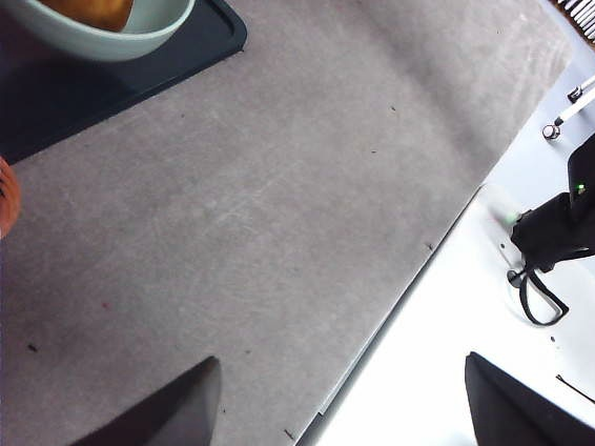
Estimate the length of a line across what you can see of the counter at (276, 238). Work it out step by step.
Actual size ≈ 25.3 cm
Opposite edges: (110, 120), (384, 316)
Size in pixels = √((384 − 110)² + (316 − 120)²) = 337 px
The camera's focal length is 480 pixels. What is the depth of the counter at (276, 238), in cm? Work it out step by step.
Depth = focal length × actual size / size in pixels = 480 × 25.3 / 337 = 36.0 cm
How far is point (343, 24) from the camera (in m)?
0.526
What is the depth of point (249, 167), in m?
0.385
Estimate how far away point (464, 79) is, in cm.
61.1
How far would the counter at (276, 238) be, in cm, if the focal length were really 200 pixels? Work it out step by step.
Depth = focal length × actual size / size in pixels = 200 × 25.3 / 337 = 15.0 cm
